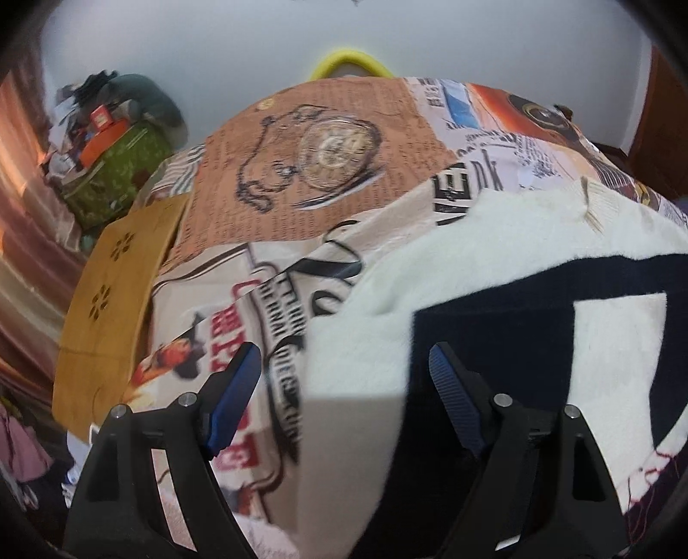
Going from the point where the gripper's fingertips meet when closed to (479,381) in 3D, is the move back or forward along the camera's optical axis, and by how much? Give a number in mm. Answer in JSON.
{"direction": "back", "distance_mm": 49}

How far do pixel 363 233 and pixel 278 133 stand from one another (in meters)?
0.28

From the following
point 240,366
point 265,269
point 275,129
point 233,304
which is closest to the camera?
point 240,366

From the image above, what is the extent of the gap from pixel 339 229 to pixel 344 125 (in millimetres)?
192

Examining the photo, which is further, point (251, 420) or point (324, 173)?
point (324, 173)

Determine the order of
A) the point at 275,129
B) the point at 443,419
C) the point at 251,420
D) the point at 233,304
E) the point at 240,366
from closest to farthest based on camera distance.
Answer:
the point at 240,366, the point at 443,419, the point at 251,420, the point at 233,304, the point at 275,129

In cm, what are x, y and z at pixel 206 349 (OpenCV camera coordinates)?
(-12.6, 6.6, 21.2)

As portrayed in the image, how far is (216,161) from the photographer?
398 millimetres

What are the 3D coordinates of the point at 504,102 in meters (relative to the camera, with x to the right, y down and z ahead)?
(0.313, -0.344, 0.362)

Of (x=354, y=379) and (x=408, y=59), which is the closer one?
(x=354, y=379)

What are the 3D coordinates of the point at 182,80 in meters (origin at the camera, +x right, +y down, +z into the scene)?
(-0.790, -0.961, 0.827)

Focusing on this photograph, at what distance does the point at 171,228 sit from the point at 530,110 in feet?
2.40

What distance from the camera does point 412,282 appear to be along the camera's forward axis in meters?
0.18

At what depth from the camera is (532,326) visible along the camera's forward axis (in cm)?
12.2

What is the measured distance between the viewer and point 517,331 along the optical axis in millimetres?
125

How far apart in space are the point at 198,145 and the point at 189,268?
0.59 meters

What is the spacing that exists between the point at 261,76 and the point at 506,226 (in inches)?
49.58

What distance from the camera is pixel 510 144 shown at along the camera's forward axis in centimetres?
23.5

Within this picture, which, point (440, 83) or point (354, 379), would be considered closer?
point (354, 379)

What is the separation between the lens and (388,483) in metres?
0.10

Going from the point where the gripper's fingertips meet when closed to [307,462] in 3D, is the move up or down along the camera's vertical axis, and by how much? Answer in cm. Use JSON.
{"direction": "down", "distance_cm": 6.7}

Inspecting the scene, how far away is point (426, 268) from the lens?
178 mm

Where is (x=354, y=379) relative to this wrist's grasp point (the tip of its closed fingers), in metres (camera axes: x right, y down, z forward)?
(0.005, 0.023, 0.012)

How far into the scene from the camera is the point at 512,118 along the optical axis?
34.6 cm

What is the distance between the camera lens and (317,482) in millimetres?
110

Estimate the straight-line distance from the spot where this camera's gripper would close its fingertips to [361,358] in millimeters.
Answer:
24

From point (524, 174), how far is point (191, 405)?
322mm
